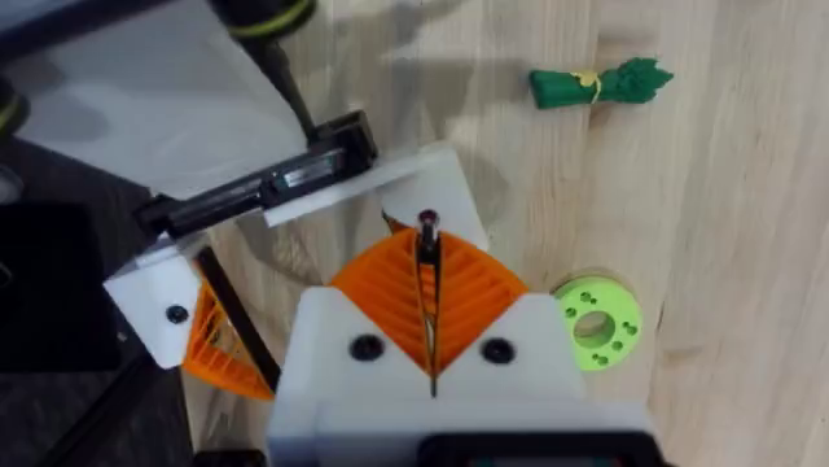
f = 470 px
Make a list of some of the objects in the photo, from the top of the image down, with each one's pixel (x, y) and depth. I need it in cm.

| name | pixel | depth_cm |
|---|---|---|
| green bundled cable tie | [637, 81] | 35.8 |
| lime green plastic ring | [602, 318] | 43.7 |

